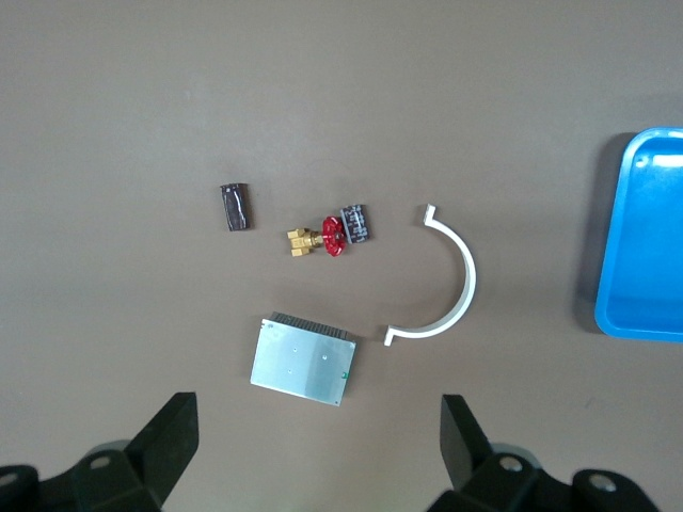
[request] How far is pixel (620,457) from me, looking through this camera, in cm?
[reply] About 59.7 cm
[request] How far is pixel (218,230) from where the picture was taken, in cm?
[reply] About 57.8 cm
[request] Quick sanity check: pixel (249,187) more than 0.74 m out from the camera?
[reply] No
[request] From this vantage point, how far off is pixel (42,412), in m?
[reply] About 0.655 m
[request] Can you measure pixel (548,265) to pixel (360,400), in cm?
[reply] About 32.5 cm
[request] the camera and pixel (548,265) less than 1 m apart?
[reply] Yes
